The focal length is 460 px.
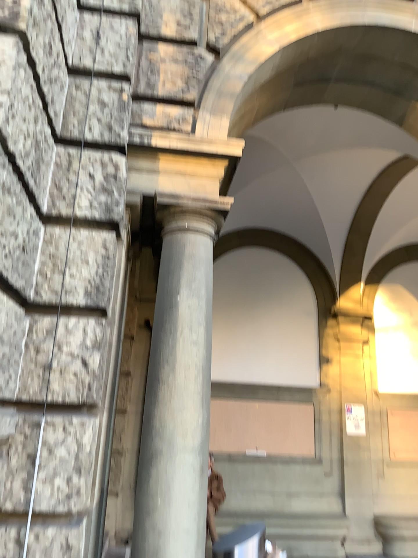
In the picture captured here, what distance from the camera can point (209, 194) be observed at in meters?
3.09

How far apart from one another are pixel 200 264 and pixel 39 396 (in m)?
1.21

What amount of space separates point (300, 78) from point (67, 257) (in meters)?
2.95

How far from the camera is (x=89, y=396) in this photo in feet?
7.87

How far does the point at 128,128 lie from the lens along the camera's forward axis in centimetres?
290

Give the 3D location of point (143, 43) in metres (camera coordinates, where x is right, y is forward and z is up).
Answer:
(-0.45, 3.21, 1.59)

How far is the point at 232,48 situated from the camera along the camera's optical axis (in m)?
3.41

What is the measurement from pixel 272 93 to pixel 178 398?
2.89m

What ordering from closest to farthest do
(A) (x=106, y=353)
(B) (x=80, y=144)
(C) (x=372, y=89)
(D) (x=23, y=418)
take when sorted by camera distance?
(D) (x=23, y=418), (A) (x=106, y=353), (B) (x=80, y=144), (C) (x=372, y=89)

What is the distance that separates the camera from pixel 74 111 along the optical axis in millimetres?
2846

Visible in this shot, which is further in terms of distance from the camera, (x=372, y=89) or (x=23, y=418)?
(x=372, y=89)

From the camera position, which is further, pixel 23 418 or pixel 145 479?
pixel 145 479

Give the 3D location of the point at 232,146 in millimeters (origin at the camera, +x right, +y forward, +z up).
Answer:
(166, 3096, 847)

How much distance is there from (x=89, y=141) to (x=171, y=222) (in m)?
0.70

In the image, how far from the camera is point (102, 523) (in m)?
3.38

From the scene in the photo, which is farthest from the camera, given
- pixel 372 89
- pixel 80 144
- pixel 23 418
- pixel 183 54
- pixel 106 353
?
pixel 372 89

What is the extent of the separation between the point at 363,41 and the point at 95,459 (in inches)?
145

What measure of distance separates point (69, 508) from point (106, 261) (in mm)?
1283

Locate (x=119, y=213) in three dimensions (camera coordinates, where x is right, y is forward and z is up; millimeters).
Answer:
(-524, 2750, 352)

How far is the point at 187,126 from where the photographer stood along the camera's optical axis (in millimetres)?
3133

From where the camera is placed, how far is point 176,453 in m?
2.59

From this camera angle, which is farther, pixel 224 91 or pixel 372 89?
pixel 372 89

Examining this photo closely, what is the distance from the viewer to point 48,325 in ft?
7.90
